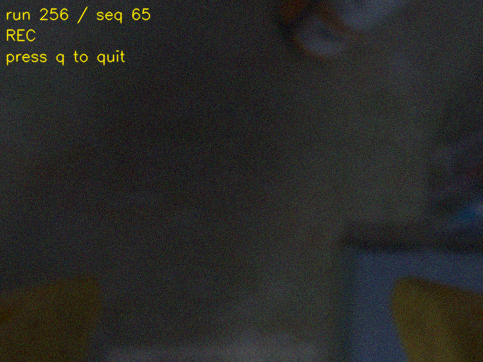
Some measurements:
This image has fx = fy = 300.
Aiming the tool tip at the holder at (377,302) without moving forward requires 90 millimetres to the right and 98 millimetres down.
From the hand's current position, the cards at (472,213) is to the right.
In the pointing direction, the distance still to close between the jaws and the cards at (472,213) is 107 millimetres.
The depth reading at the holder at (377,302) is 200 millimetres.
